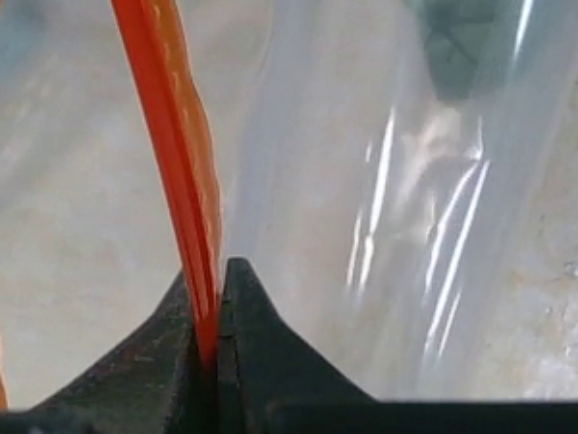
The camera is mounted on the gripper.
Query: Judge whether the spot at pixel [116, 265] lies more than 80 centimeters away from the camera.
Result: no
Query: What depth would a depth sensor at the camera report for the spot at pixel [384, 232] in cm?
Result: 32.2
Query: I want to know how far the spot at pixel [124, 211] is from the camera. Measure in cm.
Result: 33.4
